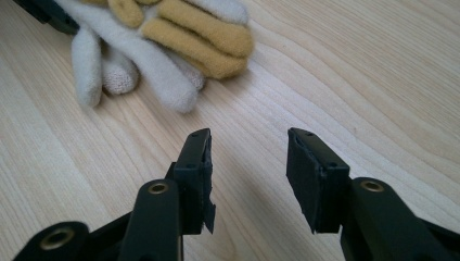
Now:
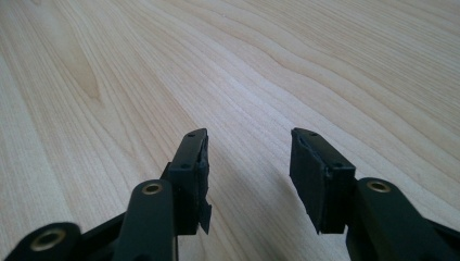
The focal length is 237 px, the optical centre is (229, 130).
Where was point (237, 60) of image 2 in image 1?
hidden
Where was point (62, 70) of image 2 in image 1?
[48, 47]
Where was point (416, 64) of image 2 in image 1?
[366, 34]
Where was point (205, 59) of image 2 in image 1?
hidden
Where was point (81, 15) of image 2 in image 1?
out of view
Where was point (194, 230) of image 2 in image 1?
on the gripper
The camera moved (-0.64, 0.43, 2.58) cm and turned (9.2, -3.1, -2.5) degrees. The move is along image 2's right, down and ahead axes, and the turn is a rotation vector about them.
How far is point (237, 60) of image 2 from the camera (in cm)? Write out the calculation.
Same point in image 1: hidden, so can't triangulate
Depth by eye ≈ 16.0 cm
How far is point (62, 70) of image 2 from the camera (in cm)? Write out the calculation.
Same point in image 1: (48, 47)
Lens distortion: small
With the camera's turn undone = (48, 47) rotated by (-9.2, 3.1, 2.5) degrees = (77, 83)
Parallax in x = 77 - 62 = 15 px
Pixels from centre = 77 - 229 = -152 px
Depth = (focal length × move right - pixels from centre × move ahead) / parallax = (237 × (-0.64) - (-152) × 2.58) / 15 = (-151.68 - (-392.16)) / 15 = 240.48 / 15 = 16.0 cm
